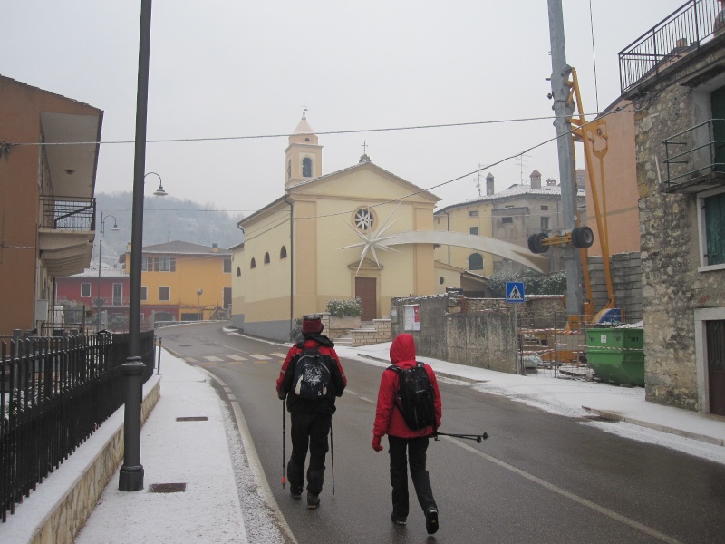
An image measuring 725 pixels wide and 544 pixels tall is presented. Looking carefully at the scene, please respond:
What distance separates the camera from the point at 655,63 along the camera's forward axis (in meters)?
13.2

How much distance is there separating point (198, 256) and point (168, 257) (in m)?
3.20

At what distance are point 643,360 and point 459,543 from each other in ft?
38.5

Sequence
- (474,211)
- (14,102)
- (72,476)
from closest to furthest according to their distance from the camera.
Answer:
1. (72,476)
2. (14,102)
3. (474,211)

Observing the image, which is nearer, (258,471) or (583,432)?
(258,471)

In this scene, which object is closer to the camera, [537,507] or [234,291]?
[537,507]

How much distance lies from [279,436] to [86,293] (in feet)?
212

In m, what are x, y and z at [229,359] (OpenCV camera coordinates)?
(-5.26, 3.47, 26.20)

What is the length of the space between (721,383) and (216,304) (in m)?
63.6

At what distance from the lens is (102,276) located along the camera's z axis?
6950 cm

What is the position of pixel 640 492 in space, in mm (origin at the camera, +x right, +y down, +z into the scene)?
(2841, 2257, 6758)

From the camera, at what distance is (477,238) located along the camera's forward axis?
133 feet

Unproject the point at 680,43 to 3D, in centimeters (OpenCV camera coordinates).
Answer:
(640, -459, 1330)

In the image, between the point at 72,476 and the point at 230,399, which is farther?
the point at 230,399

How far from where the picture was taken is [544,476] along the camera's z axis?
292 inches

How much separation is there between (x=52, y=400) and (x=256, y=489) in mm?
2393

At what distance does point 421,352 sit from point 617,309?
7.24 meters

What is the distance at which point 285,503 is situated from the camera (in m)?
6.39

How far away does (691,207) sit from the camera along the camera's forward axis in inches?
482

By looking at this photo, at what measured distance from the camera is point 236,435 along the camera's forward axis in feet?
32.4

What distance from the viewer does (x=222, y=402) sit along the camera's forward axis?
13.7m

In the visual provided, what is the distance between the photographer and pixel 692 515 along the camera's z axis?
599 cm

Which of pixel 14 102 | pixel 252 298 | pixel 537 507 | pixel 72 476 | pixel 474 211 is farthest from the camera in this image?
pixel 474 211
